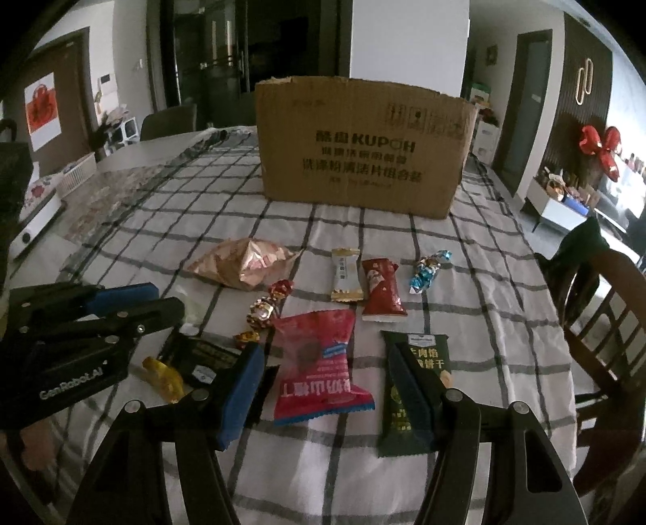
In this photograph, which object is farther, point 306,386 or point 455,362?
point 455,362

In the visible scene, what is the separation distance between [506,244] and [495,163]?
3.355 metres

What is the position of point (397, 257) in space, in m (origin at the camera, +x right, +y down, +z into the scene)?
(0.068, -0.020, 0.234)

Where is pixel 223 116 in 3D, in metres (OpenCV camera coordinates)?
(-0.752, -1.170, 1.410)

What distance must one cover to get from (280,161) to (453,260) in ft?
0.705

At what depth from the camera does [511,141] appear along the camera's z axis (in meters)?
2.108

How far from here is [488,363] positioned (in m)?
0.153

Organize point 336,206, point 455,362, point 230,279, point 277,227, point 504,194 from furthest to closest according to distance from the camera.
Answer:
point 504,194 > point 336,206 > point 277,227 > point 230,279 > point 455,362

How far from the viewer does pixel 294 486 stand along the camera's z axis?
103 mm

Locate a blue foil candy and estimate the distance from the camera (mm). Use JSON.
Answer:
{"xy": [427, 268], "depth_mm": 204}

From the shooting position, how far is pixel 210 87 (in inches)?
48.73

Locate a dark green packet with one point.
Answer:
(408,408)

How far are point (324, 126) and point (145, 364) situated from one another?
257 mm

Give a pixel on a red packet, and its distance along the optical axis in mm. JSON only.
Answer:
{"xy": [382, 291], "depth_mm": 183}

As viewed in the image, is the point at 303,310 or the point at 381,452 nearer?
the point at 381,452

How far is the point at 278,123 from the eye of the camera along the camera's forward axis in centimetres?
21.8

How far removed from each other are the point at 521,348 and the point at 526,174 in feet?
8.565

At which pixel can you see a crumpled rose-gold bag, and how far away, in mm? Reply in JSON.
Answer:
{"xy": [242, 266], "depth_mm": 173}

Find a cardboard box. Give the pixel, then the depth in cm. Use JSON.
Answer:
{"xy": [363, 149], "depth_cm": 23.0}

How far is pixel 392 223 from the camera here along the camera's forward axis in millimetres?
271

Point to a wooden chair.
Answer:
[606, 330]

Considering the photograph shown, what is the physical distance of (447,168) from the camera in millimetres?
226

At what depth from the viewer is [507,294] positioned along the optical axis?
20.1 centimetres
